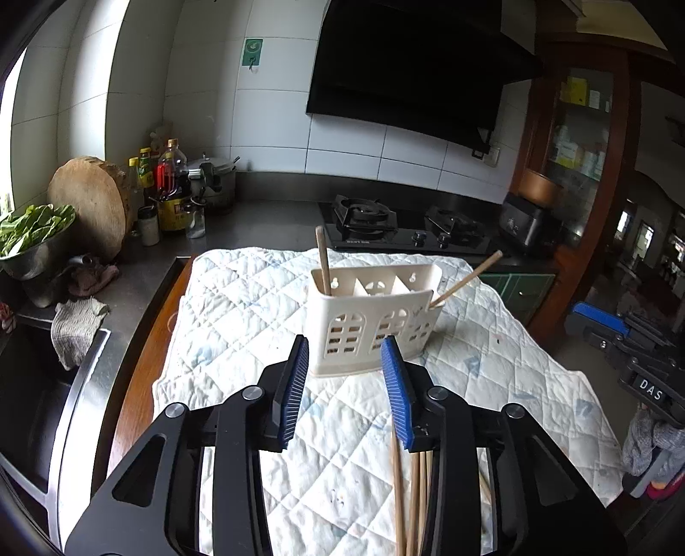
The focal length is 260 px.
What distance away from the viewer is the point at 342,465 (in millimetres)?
243

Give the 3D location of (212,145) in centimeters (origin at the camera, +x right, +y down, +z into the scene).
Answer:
(-55.0, -54.4, 89.5)

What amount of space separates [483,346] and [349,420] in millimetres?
304

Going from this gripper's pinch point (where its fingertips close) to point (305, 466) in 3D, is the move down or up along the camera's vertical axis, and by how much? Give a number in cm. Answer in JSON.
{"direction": "down", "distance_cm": 17.6}

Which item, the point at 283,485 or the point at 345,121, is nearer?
the point at 283,485

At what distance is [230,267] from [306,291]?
0.19m

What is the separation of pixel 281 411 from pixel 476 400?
377mm

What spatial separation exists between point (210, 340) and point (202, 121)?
94.2cm

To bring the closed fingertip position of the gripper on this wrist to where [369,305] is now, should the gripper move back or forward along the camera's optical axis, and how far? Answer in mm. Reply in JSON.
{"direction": "forward", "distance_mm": 165}

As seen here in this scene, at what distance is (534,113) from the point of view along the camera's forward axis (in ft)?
3.25

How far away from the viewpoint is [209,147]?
2.941 feet

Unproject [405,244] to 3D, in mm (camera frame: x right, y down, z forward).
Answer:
(202, -108, 871)

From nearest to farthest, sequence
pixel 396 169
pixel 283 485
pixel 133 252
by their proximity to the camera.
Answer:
pixel 283 485
pixel 133 252
pixel 396 169

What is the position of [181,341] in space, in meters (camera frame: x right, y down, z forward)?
(-0.261, 0.103, 0.353)

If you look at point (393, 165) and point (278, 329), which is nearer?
point (278, 329)

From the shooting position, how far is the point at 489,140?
3.422 ft

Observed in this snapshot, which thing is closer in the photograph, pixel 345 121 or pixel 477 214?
pixel 345 121

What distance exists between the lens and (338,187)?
1.11 meters

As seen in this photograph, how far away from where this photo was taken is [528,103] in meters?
0.99

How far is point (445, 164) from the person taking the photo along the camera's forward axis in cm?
115.7

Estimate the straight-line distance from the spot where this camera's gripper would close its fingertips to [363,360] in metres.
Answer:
0.24

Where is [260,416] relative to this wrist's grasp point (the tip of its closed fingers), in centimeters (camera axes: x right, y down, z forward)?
(-2.6, 0.9, -6.0)

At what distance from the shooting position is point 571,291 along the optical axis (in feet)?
3.07

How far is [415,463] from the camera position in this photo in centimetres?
24.7

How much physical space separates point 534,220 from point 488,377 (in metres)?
0.90

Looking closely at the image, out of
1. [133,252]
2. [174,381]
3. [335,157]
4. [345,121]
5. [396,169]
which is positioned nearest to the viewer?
[174,381]

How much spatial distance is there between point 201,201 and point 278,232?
0.26 m
